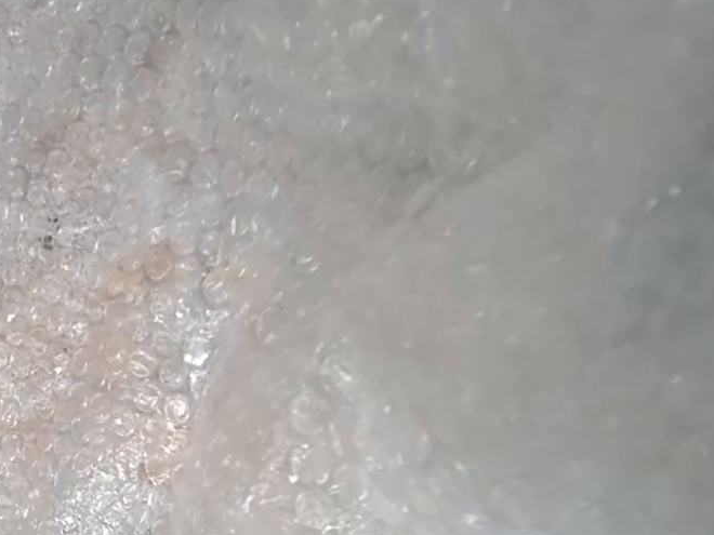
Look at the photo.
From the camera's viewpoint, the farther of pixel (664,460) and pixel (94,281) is pixel (94,281).
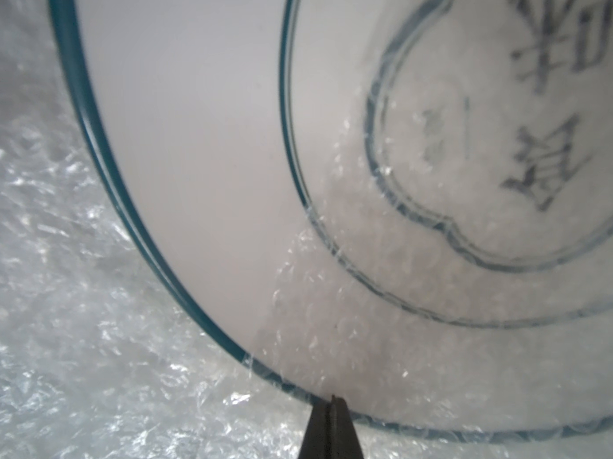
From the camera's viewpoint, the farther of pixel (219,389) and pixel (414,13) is pixel (219,389).
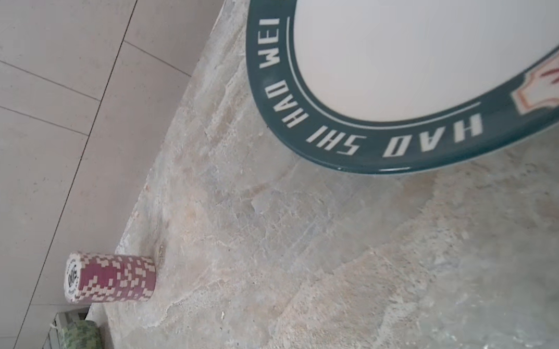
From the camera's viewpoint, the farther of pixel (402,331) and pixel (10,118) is pixel (10,118).
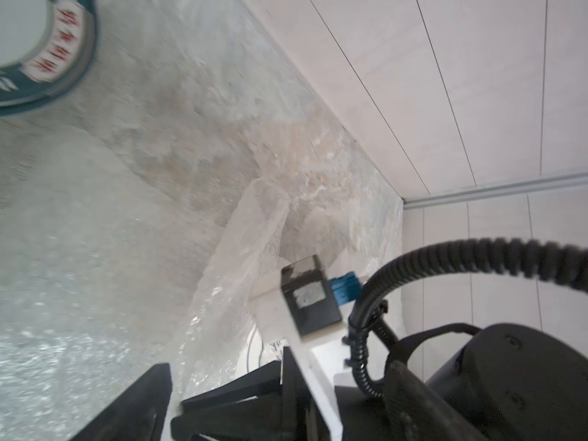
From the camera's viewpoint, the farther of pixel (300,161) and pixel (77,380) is pixel (300,161).
